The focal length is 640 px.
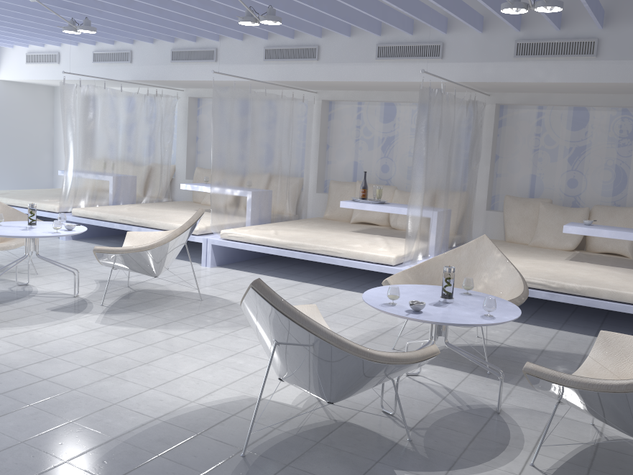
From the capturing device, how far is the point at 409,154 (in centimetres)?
769

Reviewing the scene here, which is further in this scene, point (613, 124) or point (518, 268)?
point (613, 124)

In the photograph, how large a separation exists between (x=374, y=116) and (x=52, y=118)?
5.77 m

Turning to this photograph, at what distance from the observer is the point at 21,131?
1010cm

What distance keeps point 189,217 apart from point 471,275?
3.80 m

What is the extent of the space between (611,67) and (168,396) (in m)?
4.53

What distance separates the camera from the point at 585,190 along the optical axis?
6729 mm

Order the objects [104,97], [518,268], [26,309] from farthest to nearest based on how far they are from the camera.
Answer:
[104,97] > [518,268] > [26,309]

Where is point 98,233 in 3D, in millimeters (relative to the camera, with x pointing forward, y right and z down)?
(8045, -2744, -56)

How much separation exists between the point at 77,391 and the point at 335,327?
1954 mm

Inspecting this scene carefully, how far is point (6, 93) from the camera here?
32.2 ft

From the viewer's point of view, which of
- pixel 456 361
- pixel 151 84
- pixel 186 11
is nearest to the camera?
pixel 456 361

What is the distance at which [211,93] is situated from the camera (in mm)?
8868

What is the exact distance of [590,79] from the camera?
217 inches

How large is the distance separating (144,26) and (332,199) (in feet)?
9.61

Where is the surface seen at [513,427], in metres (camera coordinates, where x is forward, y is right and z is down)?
(3.13, 0.97, 0.93)

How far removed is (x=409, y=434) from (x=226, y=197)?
4.19 m

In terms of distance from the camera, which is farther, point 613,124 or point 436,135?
point 613,124

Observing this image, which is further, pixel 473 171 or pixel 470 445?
pixel 473 171

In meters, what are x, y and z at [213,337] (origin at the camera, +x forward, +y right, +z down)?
(4.28, -0.69, 0.67)

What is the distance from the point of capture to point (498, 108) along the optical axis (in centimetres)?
703

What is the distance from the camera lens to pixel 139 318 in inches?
181

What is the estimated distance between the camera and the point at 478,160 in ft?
22.4
